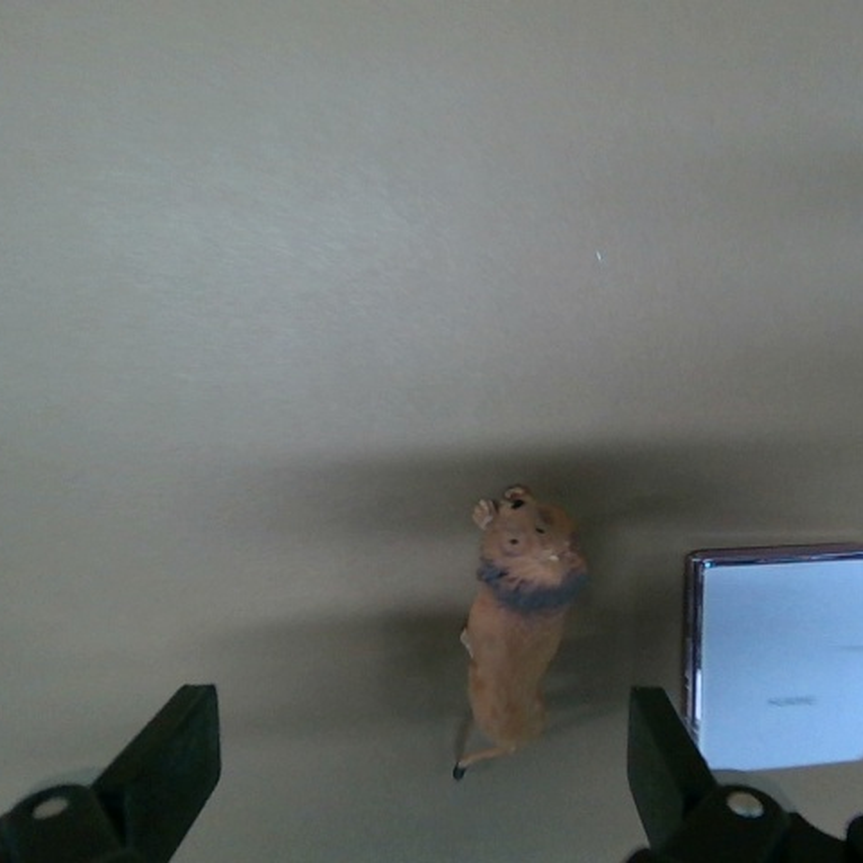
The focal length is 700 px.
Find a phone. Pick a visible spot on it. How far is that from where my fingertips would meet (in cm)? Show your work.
Where the fingertips would meet: pixel (425, 702), depth ≈ 16.4 cm
Phone: pixel (784, 619), depth ≈ 27.2 cm
Ahead = object depth - fingertip depth = 27.2 - 16.4 = 10.8 cm
Right of the fingertips ≈ 13.4 cm
Down from the fingertips ≈ 0.8 cm
Distance = √(ahead² + right² + down²) = √(10.8² + 13.4² + 0.8²) = 17.2 cm
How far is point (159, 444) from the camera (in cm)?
25.8
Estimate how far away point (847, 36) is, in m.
0.256
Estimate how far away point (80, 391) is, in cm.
25.4
